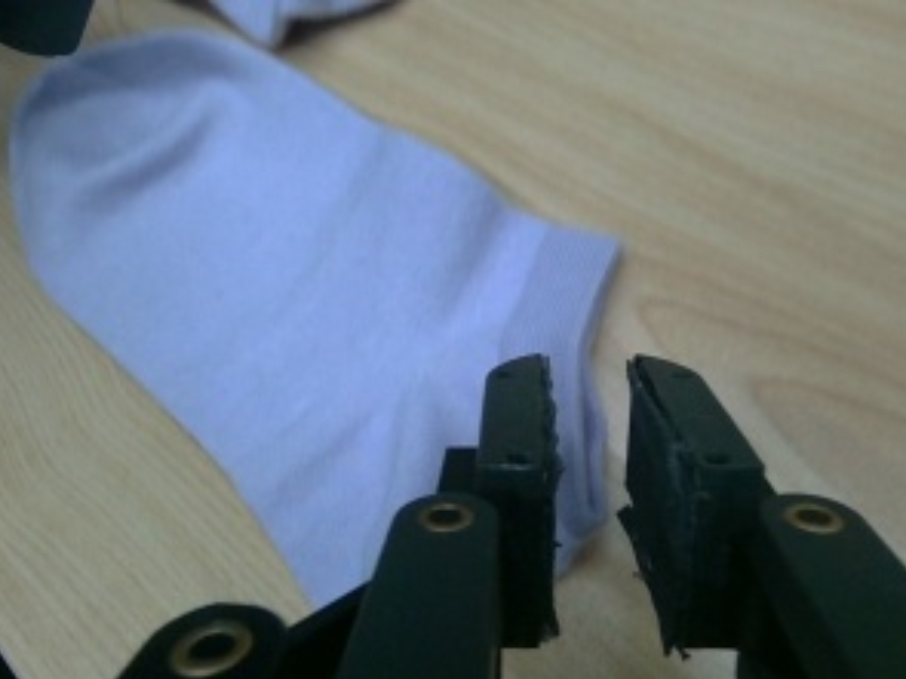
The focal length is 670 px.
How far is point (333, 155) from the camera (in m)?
0.166
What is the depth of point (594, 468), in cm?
11.0
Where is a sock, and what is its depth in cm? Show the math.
Location: (293, 265)
Opposite edges: (226, 471), (406, 135)
Size in the image = sqrt((406 - 226)^2 + (471 - 135)^2) = 381 px
Physical size: about 8.9 cm
Depth = focal length * physical size / size in the image = 670 * 8.9 / 381 = 15.7 cm
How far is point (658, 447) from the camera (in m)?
0.083
